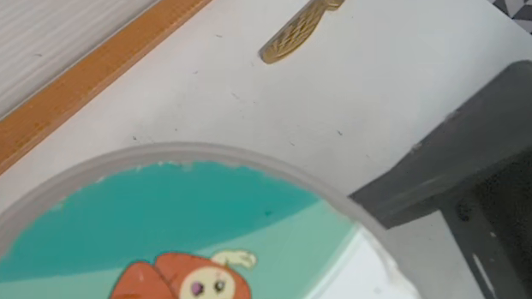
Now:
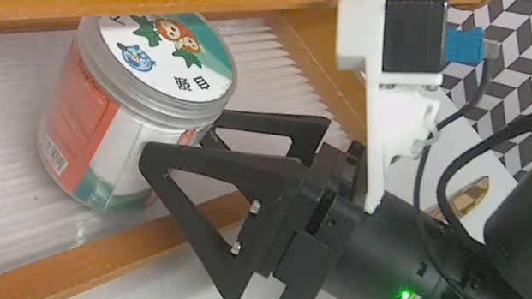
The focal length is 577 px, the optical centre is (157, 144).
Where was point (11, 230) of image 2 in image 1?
out of view
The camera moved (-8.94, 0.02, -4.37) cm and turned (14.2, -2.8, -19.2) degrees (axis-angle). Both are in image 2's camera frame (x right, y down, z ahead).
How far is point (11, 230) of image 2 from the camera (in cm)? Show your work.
Same point in image 1: out of view, so can't triangulate
Depth by eye ≈ 30.3 cm
